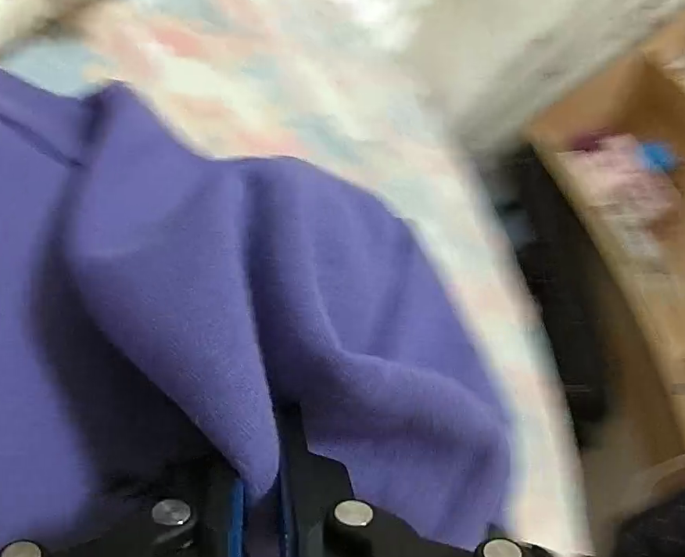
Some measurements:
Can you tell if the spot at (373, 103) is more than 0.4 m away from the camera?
yep
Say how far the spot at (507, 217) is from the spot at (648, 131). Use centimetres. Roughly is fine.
roughly 61 cm
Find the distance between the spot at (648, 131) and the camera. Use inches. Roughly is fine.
roughly 49 in
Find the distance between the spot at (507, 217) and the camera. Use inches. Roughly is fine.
roughly 50 in
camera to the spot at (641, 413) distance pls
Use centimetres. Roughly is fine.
roughly 103 cm
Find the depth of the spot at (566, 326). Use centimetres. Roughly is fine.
roughly 103 cm
